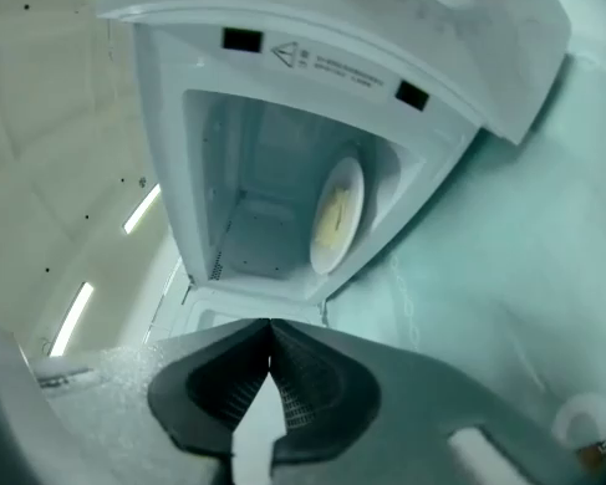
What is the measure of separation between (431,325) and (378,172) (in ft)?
0.50

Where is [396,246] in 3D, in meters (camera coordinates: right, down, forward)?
(0.108, 0.006, 0.213)

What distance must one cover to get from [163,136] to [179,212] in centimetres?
7.8

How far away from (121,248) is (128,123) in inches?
93.41

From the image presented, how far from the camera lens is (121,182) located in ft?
7.58

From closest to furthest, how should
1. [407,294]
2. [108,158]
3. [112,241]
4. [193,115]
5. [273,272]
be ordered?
[193,115]
[407,294]
[273,272]
[108,158]
[112,241]

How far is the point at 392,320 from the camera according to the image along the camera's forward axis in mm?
195

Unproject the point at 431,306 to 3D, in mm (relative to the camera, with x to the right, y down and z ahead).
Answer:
(115, 58, 154)

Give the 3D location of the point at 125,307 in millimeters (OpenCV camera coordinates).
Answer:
(-2975, 1223, 2309)

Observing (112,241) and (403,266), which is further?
(112,241)

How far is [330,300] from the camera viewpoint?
33.0 cm

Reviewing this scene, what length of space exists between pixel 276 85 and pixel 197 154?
83 mm

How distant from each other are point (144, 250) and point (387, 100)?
168.20 inches

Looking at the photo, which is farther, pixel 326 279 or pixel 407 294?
pixel 326 279

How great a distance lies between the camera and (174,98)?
7.6 cm

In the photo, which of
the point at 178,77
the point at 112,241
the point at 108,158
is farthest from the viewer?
the point at 112,241

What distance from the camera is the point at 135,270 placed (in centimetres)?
269.1

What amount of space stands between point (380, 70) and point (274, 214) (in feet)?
1.22

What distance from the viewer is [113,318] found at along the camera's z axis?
2.13 meters

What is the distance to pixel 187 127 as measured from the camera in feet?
0.31

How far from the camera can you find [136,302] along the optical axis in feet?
8.03

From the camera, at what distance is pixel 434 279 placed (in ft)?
0.51

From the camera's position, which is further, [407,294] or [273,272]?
[273,272]
